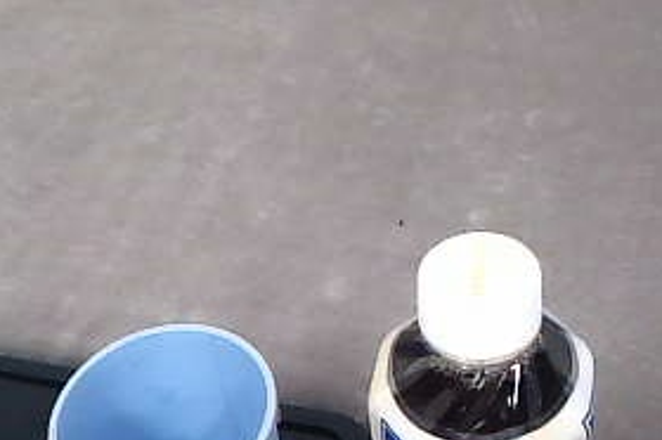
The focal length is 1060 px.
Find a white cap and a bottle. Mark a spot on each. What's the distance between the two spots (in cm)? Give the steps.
White cap: pixel (481, 275), depth ≈ 26.4 cm
Bottle: pixel (481, 403), depth ≈ 27.3 cm
Offset across the image ≈ 3.2 cm
Depth offset = 27.3 - 26.4 = 0.9 cm
Straight-line distance = √(offset across the image² + depth offset²) = √(3.2² + 0.9²) = 3.3 cm
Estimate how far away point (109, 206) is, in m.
0.612
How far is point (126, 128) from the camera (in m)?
0.656
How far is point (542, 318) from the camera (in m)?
0.291
